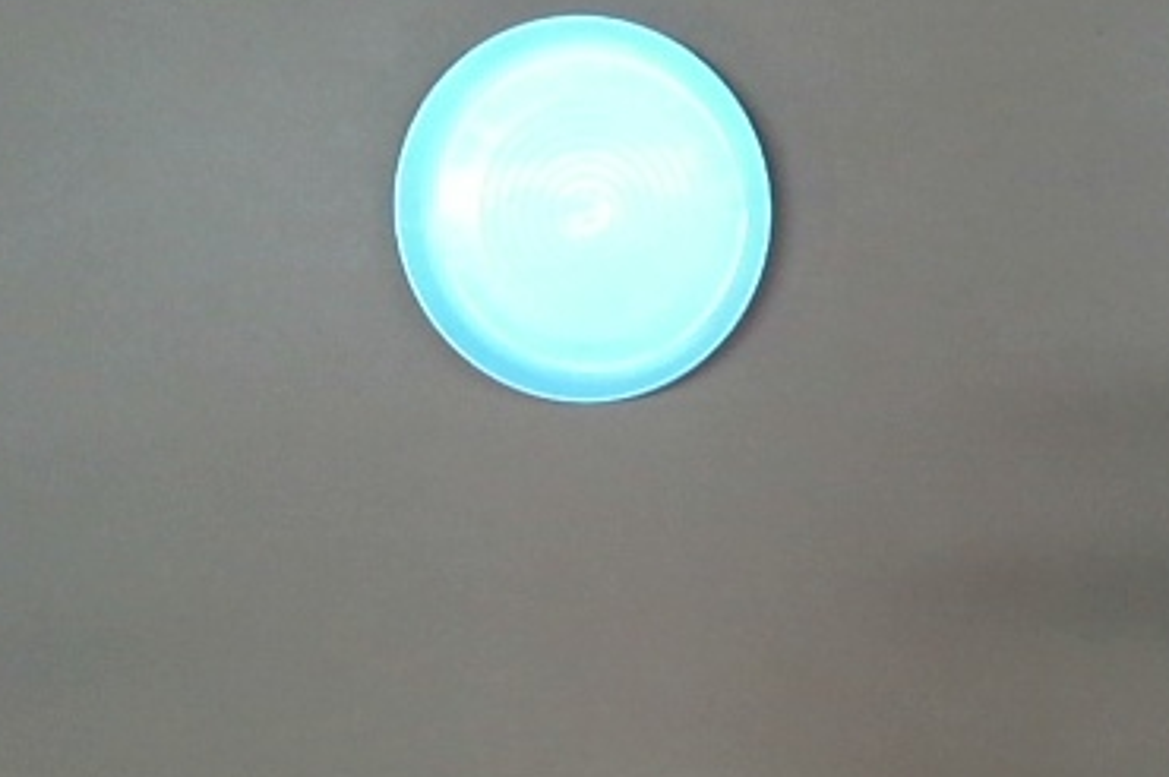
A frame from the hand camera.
Q: Verify: width of the light blue plate > 400 millimeters? Write 1 for yes and 0 for no.
A: 0
